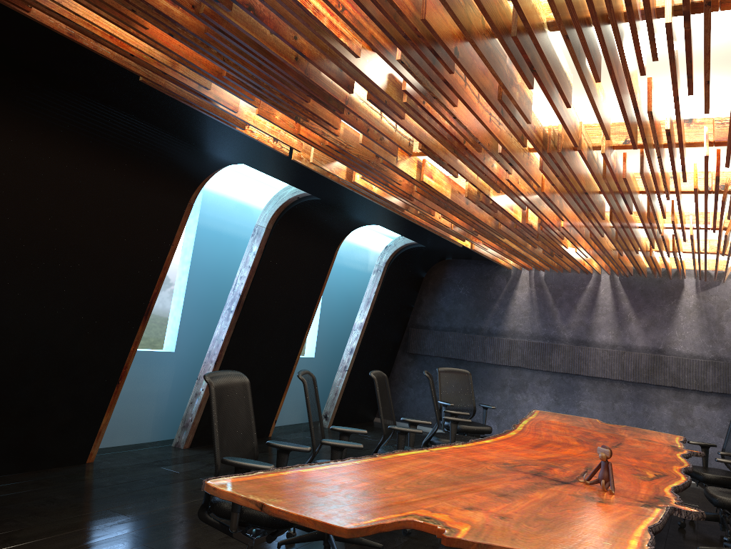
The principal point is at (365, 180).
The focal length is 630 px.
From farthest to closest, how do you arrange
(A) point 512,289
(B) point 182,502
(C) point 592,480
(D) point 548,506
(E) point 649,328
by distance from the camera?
(A) point 512,289 → (E) point 649,328 → (B) point 182,502 → (C) point 592,480 → (D) point 548,506

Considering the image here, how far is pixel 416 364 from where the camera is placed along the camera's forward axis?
11424 millimetres

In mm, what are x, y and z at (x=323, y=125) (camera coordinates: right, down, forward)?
(-290, -382, 4353)

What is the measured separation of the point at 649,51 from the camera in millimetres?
4136

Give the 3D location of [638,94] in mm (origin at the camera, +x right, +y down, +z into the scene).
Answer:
(1516, -475, 3476)

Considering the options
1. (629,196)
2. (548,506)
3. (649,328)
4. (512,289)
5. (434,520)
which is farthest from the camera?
(512,289)

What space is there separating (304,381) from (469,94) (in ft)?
7.66

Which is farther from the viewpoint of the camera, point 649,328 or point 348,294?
point 348,294

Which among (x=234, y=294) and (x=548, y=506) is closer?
(x=548, y=506)

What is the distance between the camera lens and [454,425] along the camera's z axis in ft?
21.2

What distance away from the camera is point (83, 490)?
5.28 metres

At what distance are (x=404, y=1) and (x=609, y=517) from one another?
8.72 feet

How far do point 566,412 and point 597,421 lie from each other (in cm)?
240

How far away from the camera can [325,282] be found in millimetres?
9021

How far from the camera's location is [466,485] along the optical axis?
3384mm

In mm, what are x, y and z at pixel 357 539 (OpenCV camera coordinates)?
(-58, 2542, 4441)

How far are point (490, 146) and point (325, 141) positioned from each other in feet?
4.19

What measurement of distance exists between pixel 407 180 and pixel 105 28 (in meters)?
3.06

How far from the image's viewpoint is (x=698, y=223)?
19.5 ft

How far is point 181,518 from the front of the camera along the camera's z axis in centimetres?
485

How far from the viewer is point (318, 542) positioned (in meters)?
4.67

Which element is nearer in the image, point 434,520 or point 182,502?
point 434,520

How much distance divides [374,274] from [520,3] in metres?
8.22
